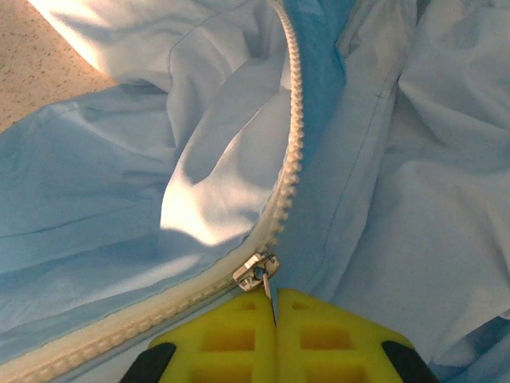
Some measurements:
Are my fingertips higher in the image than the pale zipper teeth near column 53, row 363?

Yep.

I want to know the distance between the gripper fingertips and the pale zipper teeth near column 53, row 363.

5.6 cm, roughly.

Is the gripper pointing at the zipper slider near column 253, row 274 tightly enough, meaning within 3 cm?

yep

